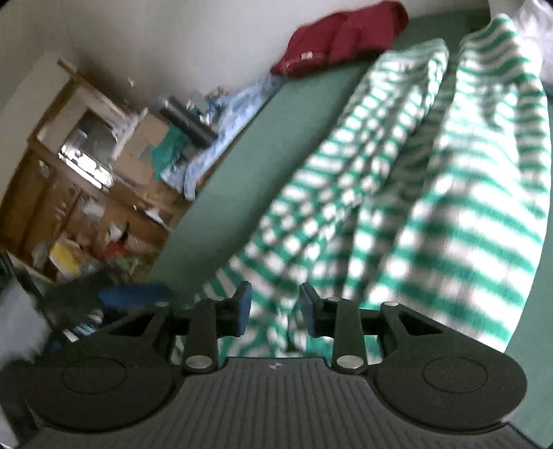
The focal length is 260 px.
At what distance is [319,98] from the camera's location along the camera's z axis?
0.409 metres

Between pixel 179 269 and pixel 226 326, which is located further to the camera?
pixel 179 269

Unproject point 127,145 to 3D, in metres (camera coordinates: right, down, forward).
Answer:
(-0.786, -0.432, 1.147)

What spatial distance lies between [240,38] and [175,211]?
100.1 centimetres

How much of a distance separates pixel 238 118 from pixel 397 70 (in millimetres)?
507

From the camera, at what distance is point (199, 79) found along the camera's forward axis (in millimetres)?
1048

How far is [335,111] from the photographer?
355 mm

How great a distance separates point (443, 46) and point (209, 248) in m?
0.455

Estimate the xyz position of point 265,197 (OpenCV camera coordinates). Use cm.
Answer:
(-1.4, -4.1, 35.0)

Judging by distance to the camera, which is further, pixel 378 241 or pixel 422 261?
pixel 378 241

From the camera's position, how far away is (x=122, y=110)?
1631mm

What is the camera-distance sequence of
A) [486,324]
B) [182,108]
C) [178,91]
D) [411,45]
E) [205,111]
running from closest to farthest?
[486,324]
[411,45]
[182,108]
[205,111]
[178,91]

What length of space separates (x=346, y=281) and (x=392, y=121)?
174mm

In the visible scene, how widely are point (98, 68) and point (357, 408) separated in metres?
2.304

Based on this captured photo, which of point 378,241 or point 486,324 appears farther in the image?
point 378,241

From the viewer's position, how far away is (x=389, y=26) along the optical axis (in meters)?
0.306

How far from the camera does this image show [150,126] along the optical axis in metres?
1.199

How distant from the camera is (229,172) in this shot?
1.583ft

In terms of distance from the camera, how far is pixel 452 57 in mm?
223

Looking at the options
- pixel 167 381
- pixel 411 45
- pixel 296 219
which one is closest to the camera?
pixel 167 381

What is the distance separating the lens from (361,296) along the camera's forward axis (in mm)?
168

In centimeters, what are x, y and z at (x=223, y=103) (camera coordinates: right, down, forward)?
(-20.2, -47.3, 88.9)

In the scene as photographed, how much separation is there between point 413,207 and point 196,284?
11.54 inches
